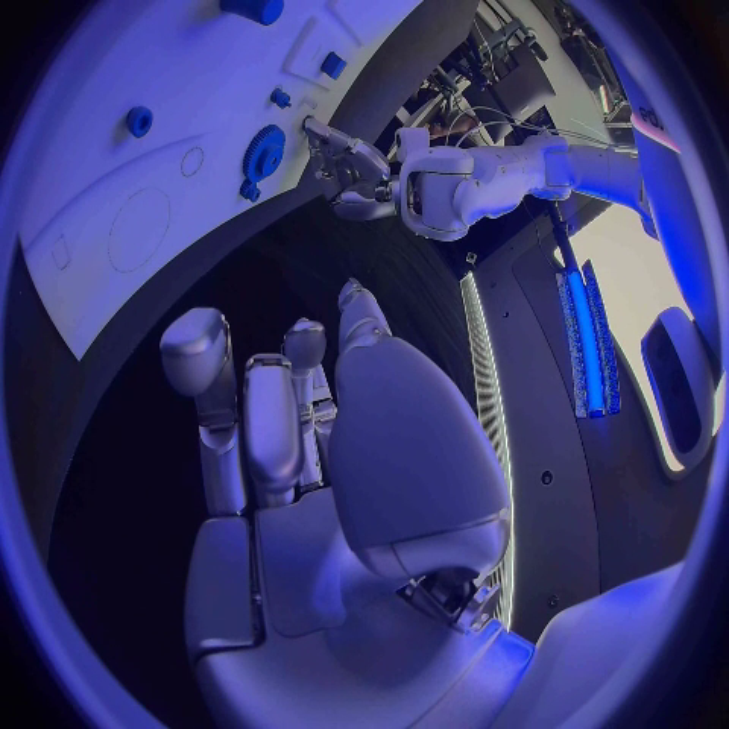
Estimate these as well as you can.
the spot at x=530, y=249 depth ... 1.585 m
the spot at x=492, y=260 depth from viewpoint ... 2.003 m
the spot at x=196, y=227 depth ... 0.165 m
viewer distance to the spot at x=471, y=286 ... 2.082 m
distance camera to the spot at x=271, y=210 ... 0.338 m
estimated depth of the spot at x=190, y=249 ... 0.193 m
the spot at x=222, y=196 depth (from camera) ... 0.174 m
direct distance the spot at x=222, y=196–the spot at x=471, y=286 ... 2.464 m
